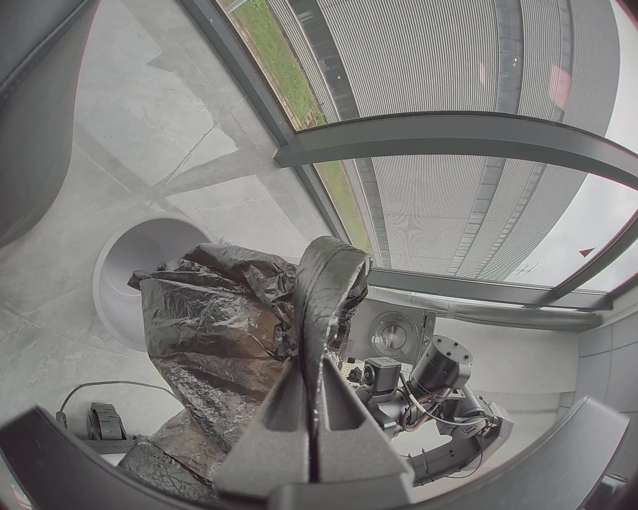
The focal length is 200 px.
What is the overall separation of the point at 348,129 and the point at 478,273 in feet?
5.059

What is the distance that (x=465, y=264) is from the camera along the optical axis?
1.353 m

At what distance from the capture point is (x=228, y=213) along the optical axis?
2.065 feet

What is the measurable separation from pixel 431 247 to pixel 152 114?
158.9 cm

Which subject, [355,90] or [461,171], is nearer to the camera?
[355,90]

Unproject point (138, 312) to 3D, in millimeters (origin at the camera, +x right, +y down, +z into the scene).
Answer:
(-459, 153, 384)

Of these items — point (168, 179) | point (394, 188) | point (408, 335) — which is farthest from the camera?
point (408, 335)

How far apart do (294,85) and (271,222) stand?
56.0 cm

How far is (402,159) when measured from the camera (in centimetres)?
77.9

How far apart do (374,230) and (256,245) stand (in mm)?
855

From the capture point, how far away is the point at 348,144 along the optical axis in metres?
0.626

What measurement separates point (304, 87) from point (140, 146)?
0.583 m

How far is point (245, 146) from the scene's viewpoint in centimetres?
64.6

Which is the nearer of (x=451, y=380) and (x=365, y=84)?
(x=451, y=380)

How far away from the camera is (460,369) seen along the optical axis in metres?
0.177

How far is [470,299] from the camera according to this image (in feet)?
5.032

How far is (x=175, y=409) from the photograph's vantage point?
0.458m

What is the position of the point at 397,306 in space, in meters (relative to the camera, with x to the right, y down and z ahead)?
(0.764, 0.496, 1.842)

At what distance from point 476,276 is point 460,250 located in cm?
48.7

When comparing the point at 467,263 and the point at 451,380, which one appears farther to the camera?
the point at 467,263

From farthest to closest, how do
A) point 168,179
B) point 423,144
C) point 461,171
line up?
point 461,171
point 423,144
point 168,179

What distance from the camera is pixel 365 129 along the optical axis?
0.620m

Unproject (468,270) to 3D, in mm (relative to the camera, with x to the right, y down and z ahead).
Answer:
(1218, 129, 1411)
